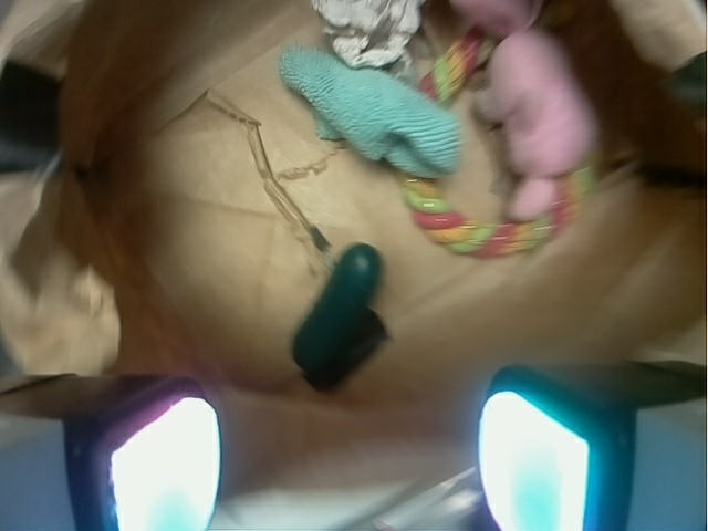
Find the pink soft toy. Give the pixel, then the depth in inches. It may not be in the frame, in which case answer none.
542,111, 5 inches
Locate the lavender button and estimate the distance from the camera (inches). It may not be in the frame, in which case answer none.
none
